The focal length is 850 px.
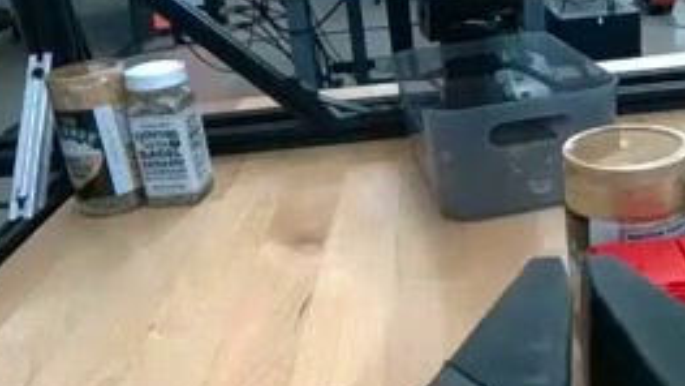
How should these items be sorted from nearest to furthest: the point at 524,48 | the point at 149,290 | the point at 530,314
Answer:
the point at 530,314 < the point at 149,290 < the point at 524,48

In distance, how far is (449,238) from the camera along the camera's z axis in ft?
1.847

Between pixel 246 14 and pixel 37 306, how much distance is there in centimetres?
169.8

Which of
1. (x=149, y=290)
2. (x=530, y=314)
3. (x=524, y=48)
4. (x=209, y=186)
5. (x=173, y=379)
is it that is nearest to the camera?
(x=530, y=314)

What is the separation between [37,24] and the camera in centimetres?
77.9

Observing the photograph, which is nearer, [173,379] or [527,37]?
[173,379]

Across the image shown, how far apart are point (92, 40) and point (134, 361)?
17.42 inches

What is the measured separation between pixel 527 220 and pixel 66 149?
35.5cm

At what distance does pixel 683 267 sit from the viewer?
0.316 meters

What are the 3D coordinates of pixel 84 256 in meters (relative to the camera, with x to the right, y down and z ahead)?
(-0.175, 0.044, 0.633)

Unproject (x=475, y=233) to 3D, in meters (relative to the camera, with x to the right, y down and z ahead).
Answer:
(0.090, 0.027, 0.565)

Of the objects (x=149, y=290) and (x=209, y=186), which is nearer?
(x=149, y=290)

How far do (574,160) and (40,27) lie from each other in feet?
1.846

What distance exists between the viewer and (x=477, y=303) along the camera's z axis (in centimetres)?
48.0

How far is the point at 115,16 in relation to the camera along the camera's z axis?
2.775 feet

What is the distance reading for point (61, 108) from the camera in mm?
674

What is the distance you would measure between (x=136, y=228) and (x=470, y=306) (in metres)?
0.292

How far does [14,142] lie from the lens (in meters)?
0.834

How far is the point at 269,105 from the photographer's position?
852 millimetres

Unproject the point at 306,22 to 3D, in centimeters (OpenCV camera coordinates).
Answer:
(-8.0, -41.4, 209.8)

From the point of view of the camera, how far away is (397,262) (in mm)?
543

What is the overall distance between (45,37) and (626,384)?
0.772m

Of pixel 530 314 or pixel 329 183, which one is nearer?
pixel 530 314
